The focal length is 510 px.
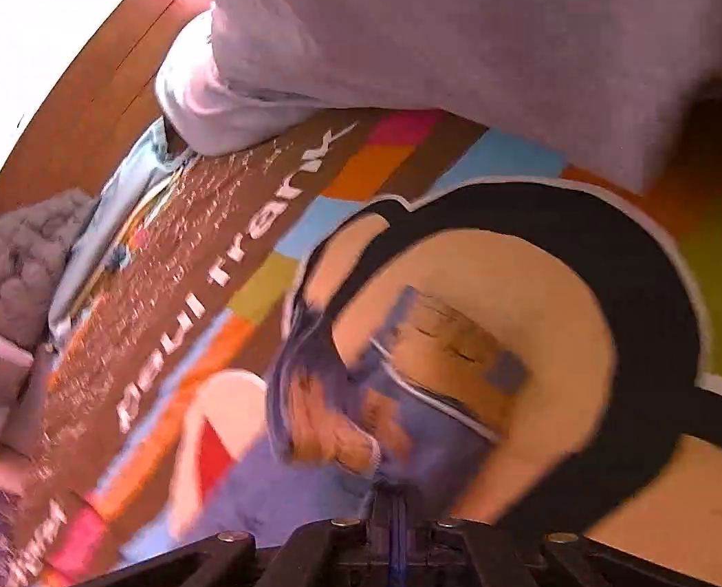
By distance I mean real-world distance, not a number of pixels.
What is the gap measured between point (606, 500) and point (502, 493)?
4.0 cm

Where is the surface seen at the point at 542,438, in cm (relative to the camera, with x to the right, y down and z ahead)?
(6.4, 5.0, 16.9)

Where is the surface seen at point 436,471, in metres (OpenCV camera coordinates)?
(0.027, 0.063, 0.173)

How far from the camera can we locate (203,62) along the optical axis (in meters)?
0.890

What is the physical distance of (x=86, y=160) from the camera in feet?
5.276

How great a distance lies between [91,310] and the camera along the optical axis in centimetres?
128.0

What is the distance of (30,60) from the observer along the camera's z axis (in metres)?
1.481

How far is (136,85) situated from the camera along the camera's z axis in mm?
1583

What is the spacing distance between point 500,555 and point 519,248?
0.579 feet

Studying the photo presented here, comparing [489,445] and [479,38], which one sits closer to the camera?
[479,38]

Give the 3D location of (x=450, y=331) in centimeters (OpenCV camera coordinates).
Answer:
(3.2, 1.3, 18.3)

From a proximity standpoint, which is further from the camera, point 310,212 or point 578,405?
point 310,212

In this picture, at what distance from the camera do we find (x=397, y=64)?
0.199m

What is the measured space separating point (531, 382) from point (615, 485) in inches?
2.21

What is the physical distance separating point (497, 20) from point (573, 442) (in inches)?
5.38

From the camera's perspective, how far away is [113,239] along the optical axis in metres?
1.410

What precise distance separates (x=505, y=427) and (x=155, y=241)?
973 mm

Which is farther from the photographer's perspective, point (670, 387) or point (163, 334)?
point (163, 334)

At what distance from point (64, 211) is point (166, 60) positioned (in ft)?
2.009

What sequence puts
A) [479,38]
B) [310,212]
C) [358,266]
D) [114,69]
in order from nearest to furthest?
1. [479,38]
2. [358,266]
3. [310,212]
4. [114,69]

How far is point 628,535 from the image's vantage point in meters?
0.125

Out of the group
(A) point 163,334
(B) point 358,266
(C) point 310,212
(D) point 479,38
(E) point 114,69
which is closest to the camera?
(D) point 479,38

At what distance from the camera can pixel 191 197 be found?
0.949m
